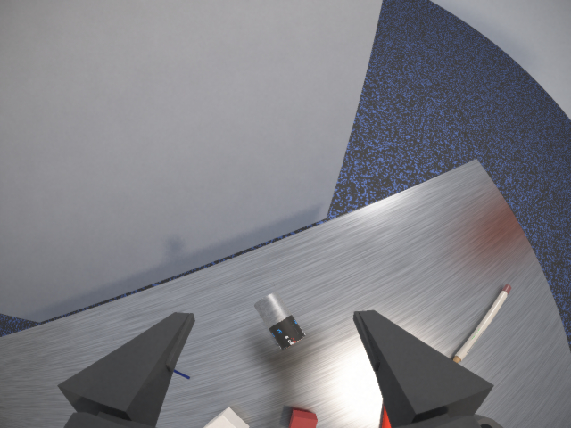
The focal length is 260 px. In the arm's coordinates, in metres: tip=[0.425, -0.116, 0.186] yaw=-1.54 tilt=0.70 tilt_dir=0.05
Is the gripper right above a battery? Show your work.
Battery: at (279, 320)
Where the gripper would land, going straight down: (281, 325)
Gap right in the picture: about -0.002 m
Gap up in the picture: about 0.004 m
Picture right, in the arm's axes = (cos(yaw), sin(yaw)) = (cos(-1.54), sin(-1.54)) = (0.031, -1.000)
Picture up, in the arm's axes = (-sin(yaw), cos(yaw)) = (1.000, 0.031)
Move = gap right * picture right + gap up * picture up = -0.002 * (0.031, -1.000) + 0.004 * (1.000, 0.031) = (0.004, 0.002) m
Goal = tip + move = (0.425, -0.116) + (0.004, 0.002) = (0.429, -0.114) m
Length of the move = sqrt(0.004^2 + 0.002^2) = 0.004 m
Lined up (within 0.02 m)? 0.004 < 0.02, so yes
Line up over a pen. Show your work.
Pen: at (483, 325)
Where the gripper would land, going straight down: (281, 325)
Gap right in the picture: about 0.226 m
Gap up in the picture: about -0.029 m
Picture right, in the arm's axes = (cos(yaw), sin(yaw)) = (cos(-1.54), sin(-1.54)) = (0.031, -1.000)
Picture up, in the arm's axes = (-sin(yaw), cos(yaw)) = (1.000, 0.031)
Move = gap right * picture right + gap up * picture up = 0.226 * (0.031, -1.000) + (-0.029) * (1.000, 0.031) = (-0.022, -0.227) m
Goal = tip + move = (0.425, -0.116) + (-0.022, -0.227) = (0.403, -0.343) m
Length of the move = sqrt((-0.022)^2 + (-0.227)^2) = 0.228 m
Lined up before the move (within 0.02 m)? 0.228 >= 0.02, so no
